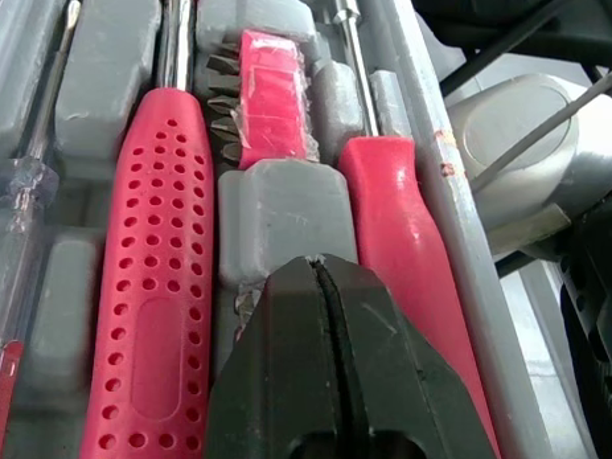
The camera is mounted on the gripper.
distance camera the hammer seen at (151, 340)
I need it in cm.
~8.9 cm
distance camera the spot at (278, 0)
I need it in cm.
~15.1 cm
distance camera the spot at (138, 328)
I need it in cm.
~8.9 cm
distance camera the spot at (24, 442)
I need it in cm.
~8.2 cm
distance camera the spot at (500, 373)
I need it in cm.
~10.0 cm
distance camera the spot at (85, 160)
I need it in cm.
~11.2 cm
